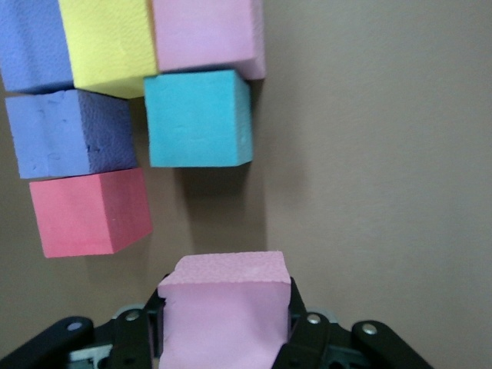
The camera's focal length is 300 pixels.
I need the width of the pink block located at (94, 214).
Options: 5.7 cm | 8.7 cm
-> 5.7 cm
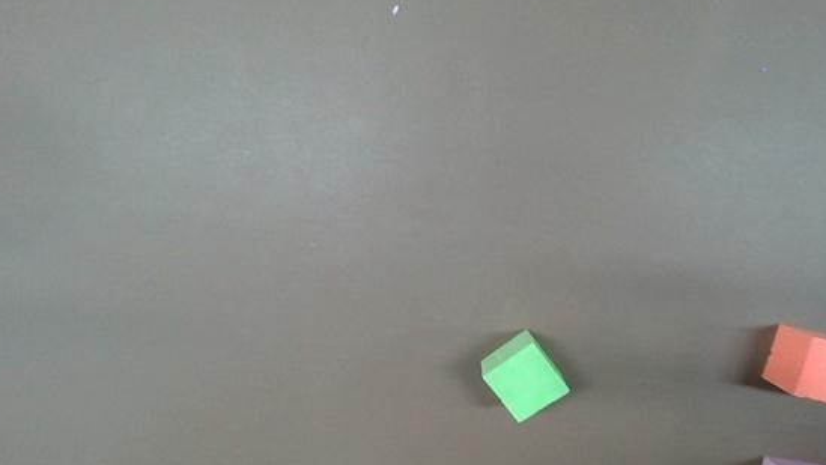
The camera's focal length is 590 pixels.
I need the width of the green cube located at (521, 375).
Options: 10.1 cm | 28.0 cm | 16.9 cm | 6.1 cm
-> 6.1 cm
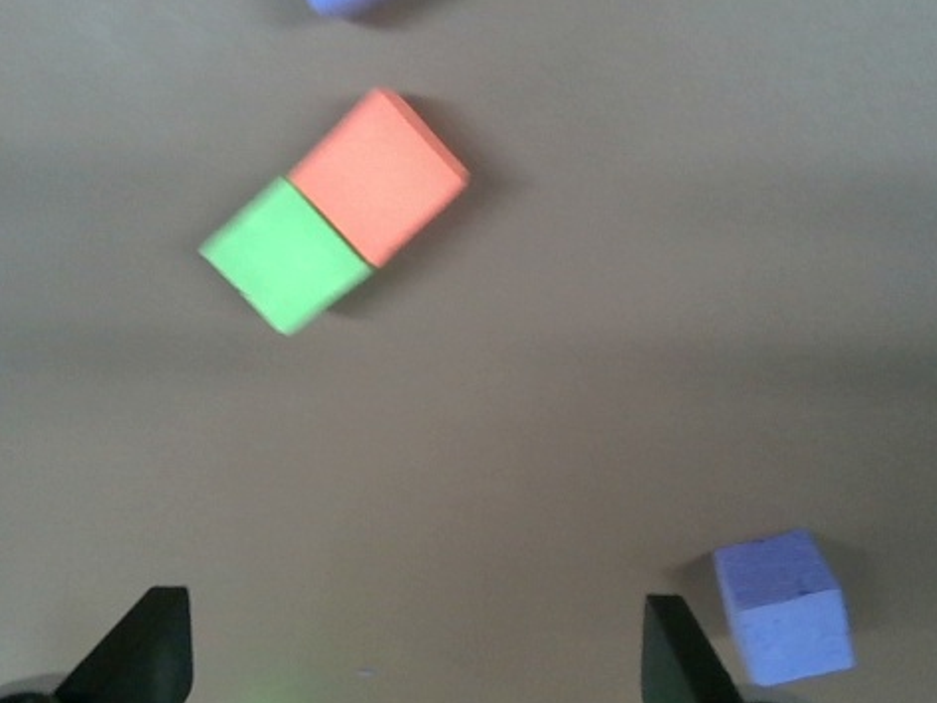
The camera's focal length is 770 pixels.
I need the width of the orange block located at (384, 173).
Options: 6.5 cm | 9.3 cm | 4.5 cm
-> 6.5 cm
